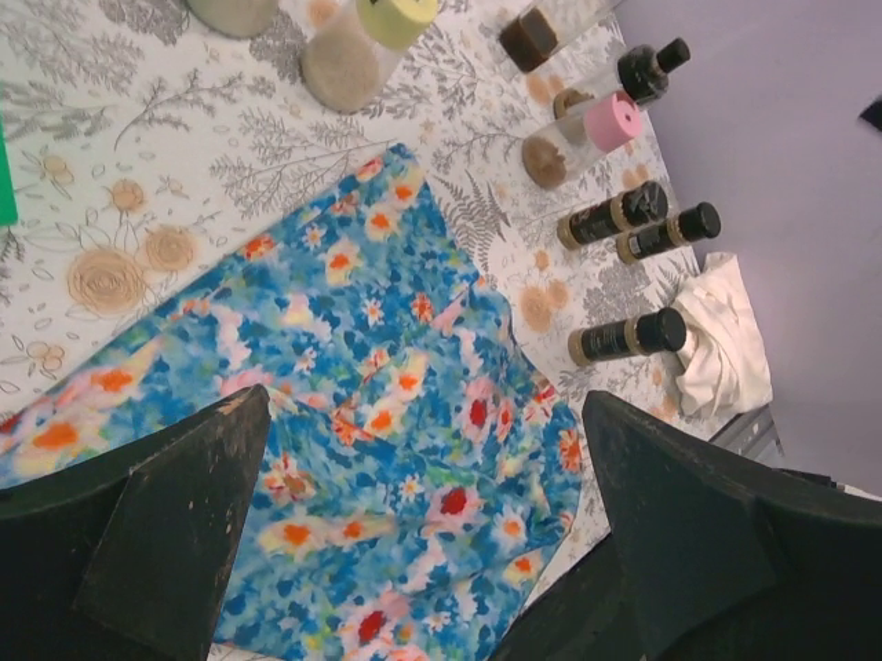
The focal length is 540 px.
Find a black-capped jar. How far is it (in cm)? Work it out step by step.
Location: (638, 207)
Edges: (561, 240), (666, 195)
Apparent size = √((666 − 561)² + (240 − 195)²) = 114 px
Physical size ≈ 11.1 cm
Distance from the camera = focal length × physical size ÷ apparent size = 540 × 11.1 ÷ 114 = 52.6 cm
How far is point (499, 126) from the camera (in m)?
0.553
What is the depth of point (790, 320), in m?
0.743
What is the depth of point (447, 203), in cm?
48.7
